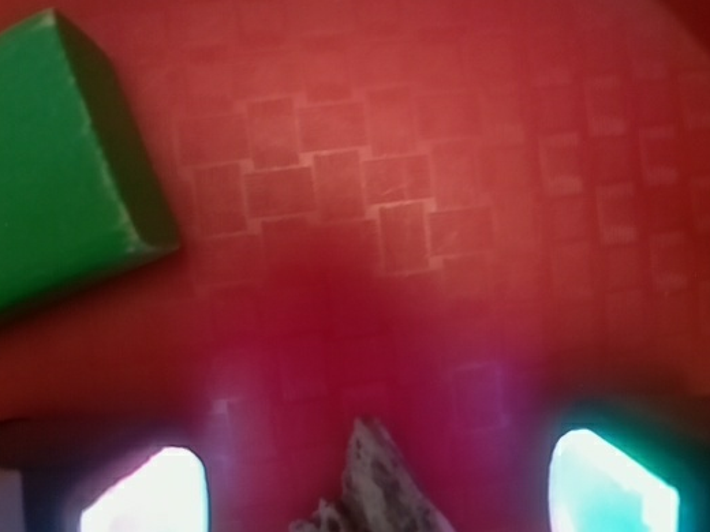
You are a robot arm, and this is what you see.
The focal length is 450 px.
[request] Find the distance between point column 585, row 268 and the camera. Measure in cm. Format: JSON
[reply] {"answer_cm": 8.1}
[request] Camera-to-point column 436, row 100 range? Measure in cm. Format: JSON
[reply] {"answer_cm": 8.0}
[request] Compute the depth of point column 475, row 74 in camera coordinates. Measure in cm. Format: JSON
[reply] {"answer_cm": 8.1}
